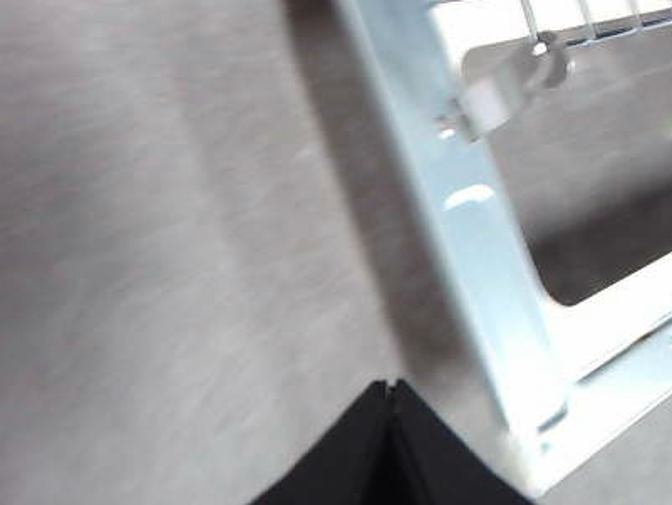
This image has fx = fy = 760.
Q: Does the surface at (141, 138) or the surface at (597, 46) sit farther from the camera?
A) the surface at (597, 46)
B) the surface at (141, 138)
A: A
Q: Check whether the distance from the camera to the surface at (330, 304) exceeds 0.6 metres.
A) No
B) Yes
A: A
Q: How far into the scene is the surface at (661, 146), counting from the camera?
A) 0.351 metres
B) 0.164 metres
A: A
